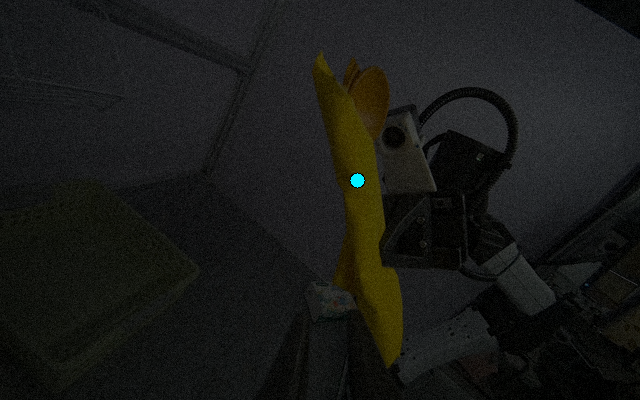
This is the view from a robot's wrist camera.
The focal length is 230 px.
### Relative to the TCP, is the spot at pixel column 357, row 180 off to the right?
yes

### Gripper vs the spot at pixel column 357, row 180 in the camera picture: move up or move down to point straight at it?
up

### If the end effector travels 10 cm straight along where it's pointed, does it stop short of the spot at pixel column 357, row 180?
no

